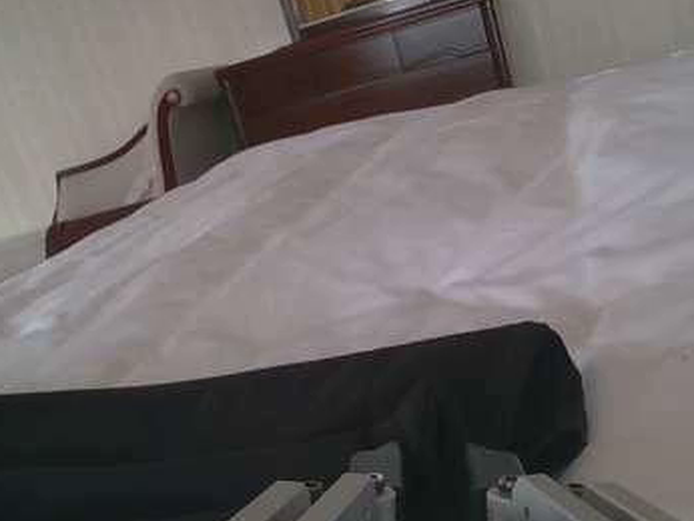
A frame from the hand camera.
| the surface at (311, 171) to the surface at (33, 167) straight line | 3.51 m |
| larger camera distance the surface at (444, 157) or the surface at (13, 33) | the surface at (13, 33) |
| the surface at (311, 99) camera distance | 3.25 m |
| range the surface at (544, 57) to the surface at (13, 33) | 2.57 m |
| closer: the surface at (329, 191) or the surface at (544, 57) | the surface at (329, 191) |
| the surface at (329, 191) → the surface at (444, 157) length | 0.13 m |
